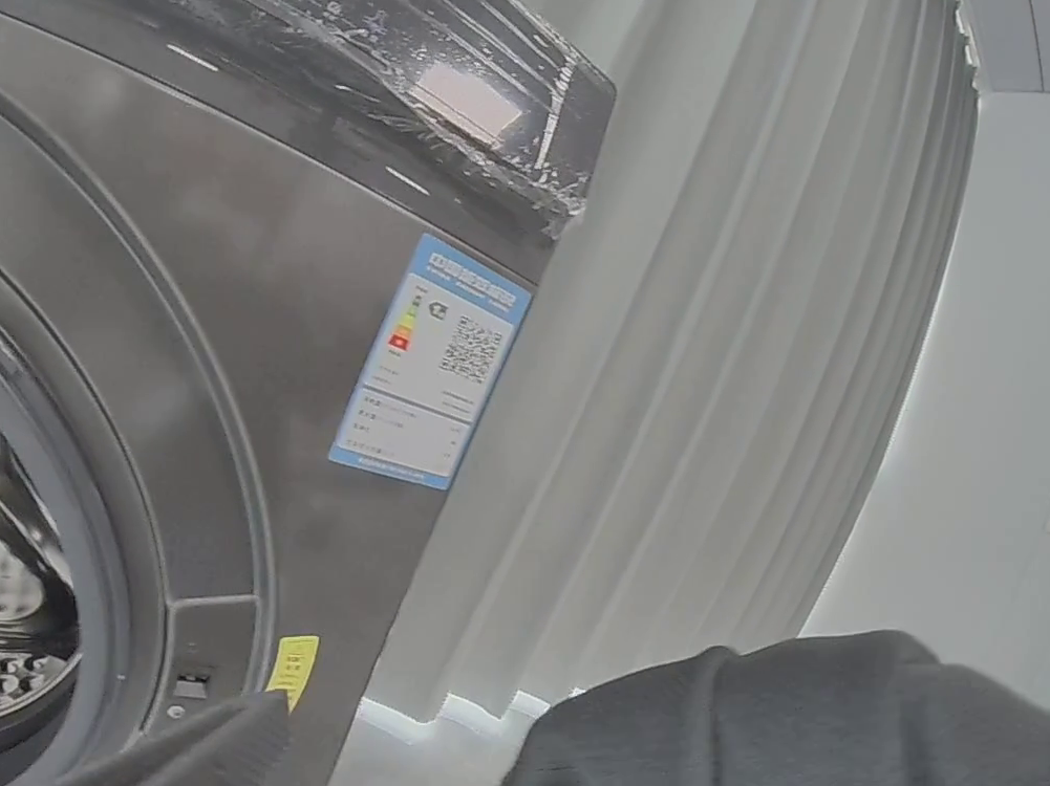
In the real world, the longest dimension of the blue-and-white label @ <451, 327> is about 10.9 cm.
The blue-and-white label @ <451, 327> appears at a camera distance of 25.0 cm.
